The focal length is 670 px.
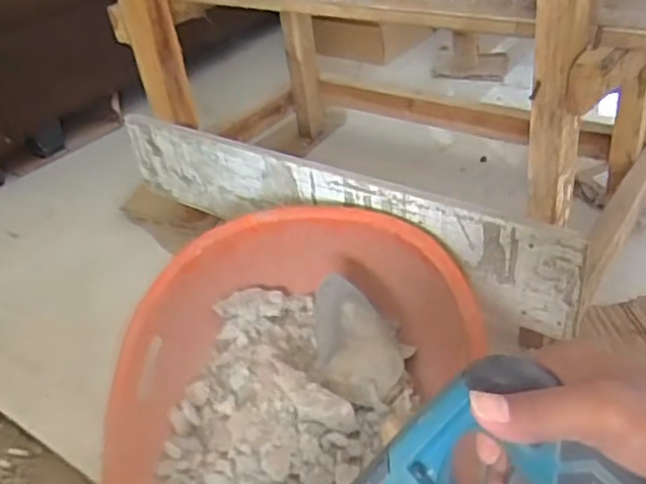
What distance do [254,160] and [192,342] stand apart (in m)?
0.28

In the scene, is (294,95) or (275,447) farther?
(294,95)

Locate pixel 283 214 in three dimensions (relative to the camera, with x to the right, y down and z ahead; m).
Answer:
(-0.051, -0.037, 0.875)

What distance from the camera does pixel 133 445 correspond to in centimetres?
80.6

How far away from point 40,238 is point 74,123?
1.545 ft

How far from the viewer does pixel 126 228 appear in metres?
1.25

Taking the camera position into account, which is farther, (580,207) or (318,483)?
(580,207)

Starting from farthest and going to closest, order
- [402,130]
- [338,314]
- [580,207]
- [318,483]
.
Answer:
[402,130] → [580,207] → [338,314] → [318,483]

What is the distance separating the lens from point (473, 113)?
119.0 centimetres

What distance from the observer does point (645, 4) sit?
61.0 centimetres

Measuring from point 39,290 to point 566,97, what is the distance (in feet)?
2.94

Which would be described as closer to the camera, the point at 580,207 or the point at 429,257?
the point at 429,257

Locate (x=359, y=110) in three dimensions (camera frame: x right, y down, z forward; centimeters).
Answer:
(7.6, -27.0, 135.2)

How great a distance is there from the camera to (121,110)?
1625 millimetres

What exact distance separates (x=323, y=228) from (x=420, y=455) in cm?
55.5

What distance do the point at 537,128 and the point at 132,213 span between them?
0.82 meters

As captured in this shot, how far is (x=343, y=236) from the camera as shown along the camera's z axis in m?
0.87

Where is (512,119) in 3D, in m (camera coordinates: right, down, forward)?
(0.337, -0.217, 1.152)

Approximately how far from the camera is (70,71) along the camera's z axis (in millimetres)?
1417

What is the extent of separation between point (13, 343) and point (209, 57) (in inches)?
36.93

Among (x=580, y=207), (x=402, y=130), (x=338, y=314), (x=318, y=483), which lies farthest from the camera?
(x=402, y=130)

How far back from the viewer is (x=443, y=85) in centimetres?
159.3

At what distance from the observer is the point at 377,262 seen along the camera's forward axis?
86.2 centimetres
